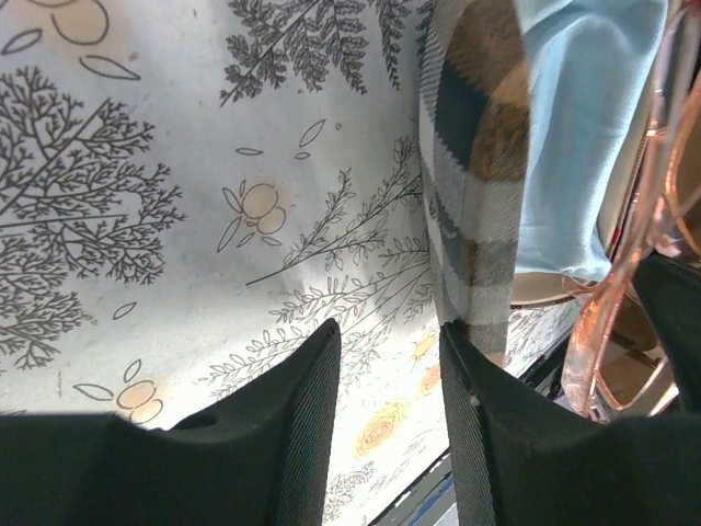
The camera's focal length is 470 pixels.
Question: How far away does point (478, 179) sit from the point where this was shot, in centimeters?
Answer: 10.2 cm

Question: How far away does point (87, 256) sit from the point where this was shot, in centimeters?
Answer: 10.3 cm

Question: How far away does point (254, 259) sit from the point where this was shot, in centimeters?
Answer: 13.2 cm

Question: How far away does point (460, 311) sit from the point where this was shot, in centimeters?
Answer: 13.1 cm

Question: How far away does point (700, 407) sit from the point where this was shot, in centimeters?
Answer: 12.0 cm

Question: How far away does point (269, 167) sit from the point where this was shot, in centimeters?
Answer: 12.0 cm

